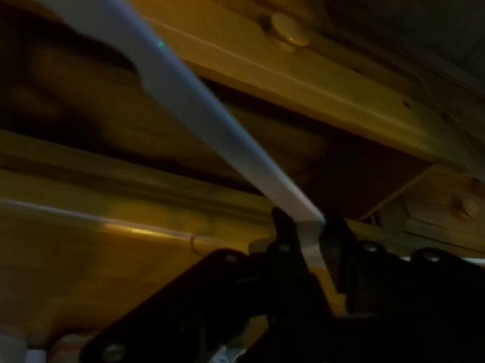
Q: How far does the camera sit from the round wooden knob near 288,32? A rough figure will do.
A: 35 cm
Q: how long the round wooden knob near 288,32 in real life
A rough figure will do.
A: 4 cm
